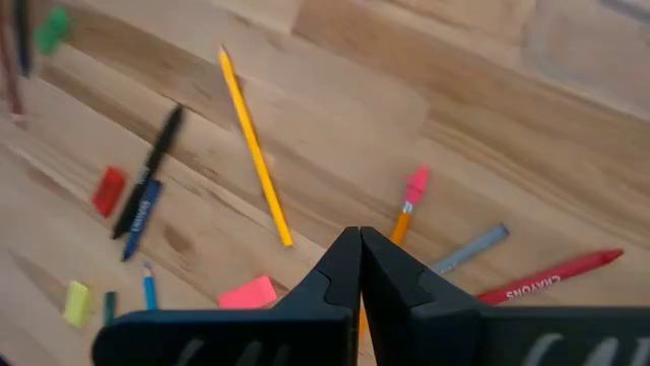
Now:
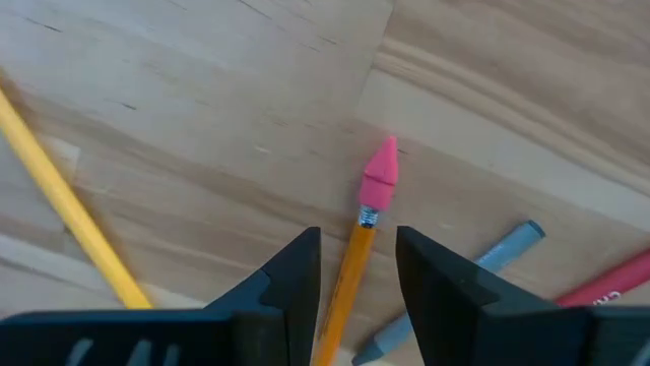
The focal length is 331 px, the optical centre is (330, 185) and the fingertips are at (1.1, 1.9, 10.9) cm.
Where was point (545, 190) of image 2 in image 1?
[513, 208]
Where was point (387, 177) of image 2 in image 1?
[419, 187]
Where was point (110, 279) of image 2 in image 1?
[277, 225]
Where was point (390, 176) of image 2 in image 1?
[421, 187]
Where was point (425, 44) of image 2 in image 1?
[448, 123]
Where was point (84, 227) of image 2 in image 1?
[270, 195]
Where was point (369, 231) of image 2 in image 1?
[408, 216]
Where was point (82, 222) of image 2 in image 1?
[269, 192]
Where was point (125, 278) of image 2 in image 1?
[284, 225]
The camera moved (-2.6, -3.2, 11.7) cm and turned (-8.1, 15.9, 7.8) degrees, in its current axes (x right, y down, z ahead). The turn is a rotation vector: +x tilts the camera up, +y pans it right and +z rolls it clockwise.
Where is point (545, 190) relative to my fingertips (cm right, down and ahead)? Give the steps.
In image 1: (513, 208)
Lens distortion: small
With the camera's turn undone = (513, 208) rotated by (8.1, -15.9, -7.8) degrees = (406, 144)
Disparity in x = 406 - 545 = -139 px
Pixels from centre = 406 - 330 = 76 px
Depth = (focal length * move right - pixels from centre * move ahead) / disparity = (331 * (-2.6) - 76 * 11.7) / (-139) = (-860.6 - 889.2) / (-139) = -1749.8 / (-139) = 12.6 cm
Right of the camera = (x - centre x) * depth / focal length = (545 - 330) * 12.6 / 331 = 8.2 cm
Down from the camera = (y - centre y) * depth / focal length = (190 - 185) * 12.6 / 331 = 0.2 cm
From the fingertips = (right, down, depth) - fingertips = (8.2, 0.2, 12.6) - (1.1, 1.9, 10.9) = (7.1, -1.7, 1.7) cm
Would closing now pinch that exact spot? no
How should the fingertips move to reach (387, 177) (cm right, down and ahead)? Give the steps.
In image 1: (419, 187)
Lens distortion: small
With the camera's turn undone = (419, 187) rotated by (8.1, -15.9, -7.8) degrees = (322, 135)
Disparity in x = 322 - 387 = -65 px
Pixels from centre = 322 - 330 = -8 px
Depth = (focal length * move right - pixels from centre * move ahead) / disparity = (331 * (-2.6) - (-8) * 11.7) / (-65) = (-860.6 - (-93.6)) / (-65) = -767 / (-65) = 11.8 cm
Right of the camera = (x - centre x) * depth / focal length = (387 - 330) * 11.8 / 331 = 2.0 cm
Down from the camera = (y - centre y) * depth / focal length = (177 - 185) * 11.8 / 331 = -0.3 cm
From the fingertips = (right, down, depth) - fingertips = (2.0, -0.3, 11.8) - (1.1, 1.9, 10.9) = (0.9, -2.2, 0.9) cm
Would closing now pinch that exact spot? no
